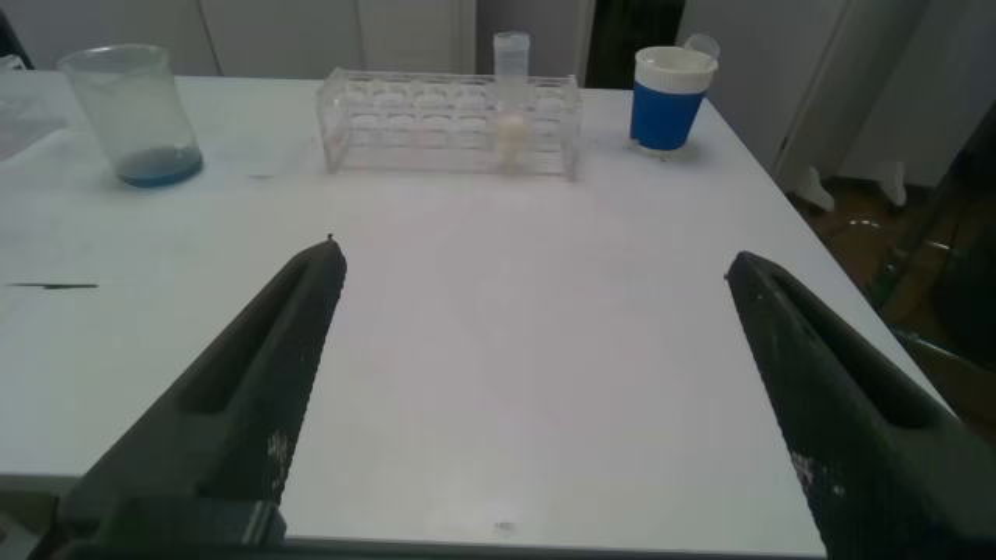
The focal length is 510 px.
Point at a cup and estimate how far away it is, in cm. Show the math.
Position in the image: (122, 83)
Edge pixels: (108, 47), (154, 186)
Size in the image = sqrt((154 - 108)^2 + (186 - 47)^2) = 146 px
Actual size ≈ 12.1 cm
Distance from the camera = focal length * actual size / size in the image = 510 * 12.1 / 146 = 42.3 cm
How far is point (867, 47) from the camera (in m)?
1.454
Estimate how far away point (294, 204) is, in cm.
44.0
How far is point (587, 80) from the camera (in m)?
1.381
